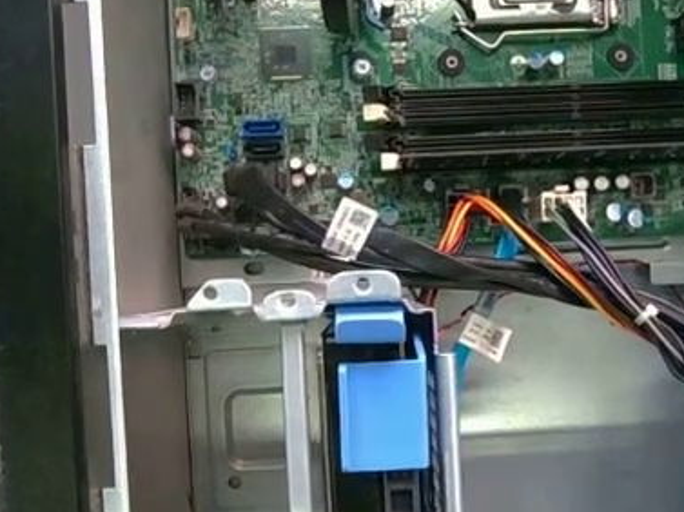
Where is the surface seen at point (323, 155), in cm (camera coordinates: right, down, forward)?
(-0.7, -4.3, 31.5)

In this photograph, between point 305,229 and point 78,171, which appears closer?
point 78,171

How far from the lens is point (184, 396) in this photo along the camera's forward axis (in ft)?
1.048

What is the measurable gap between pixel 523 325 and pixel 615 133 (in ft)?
0.311

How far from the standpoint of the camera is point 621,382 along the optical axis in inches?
12.85

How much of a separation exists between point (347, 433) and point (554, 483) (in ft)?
0.638

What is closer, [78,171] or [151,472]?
[78,171]

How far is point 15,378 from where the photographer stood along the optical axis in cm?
15.6

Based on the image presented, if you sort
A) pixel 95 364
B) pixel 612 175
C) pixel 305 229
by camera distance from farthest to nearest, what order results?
pixel 612 175 > pixel 305 229 > pixel 95 364

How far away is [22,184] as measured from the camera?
157mm

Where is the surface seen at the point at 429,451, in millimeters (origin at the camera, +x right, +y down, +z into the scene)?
(22, 48, 175)

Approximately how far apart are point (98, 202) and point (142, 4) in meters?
0.143

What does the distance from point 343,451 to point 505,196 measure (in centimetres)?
14.9

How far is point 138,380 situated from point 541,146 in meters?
0.186

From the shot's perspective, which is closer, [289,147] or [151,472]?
[151,472]

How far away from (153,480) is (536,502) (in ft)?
0.575

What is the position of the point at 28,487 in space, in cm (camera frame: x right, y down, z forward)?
(-6.7, 5.0, 15.5)

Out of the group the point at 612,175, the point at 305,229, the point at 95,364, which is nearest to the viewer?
the point at 95,364

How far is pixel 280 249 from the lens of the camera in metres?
0.263

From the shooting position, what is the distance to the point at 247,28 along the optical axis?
0.319 metres

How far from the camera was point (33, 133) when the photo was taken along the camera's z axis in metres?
0.157

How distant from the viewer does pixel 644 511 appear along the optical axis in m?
0.323

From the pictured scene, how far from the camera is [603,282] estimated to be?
0.258 m
